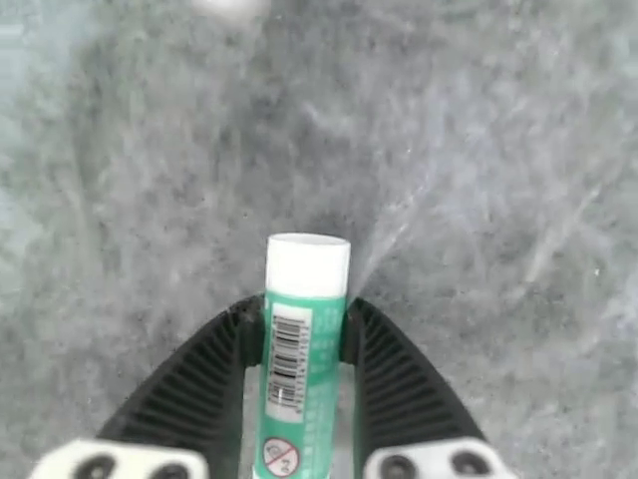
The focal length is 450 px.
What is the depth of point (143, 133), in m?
0.124
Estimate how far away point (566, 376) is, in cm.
14.3
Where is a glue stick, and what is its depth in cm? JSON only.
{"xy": [306, 264], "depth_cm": 10.9}
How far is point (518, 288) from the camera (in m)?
0.136
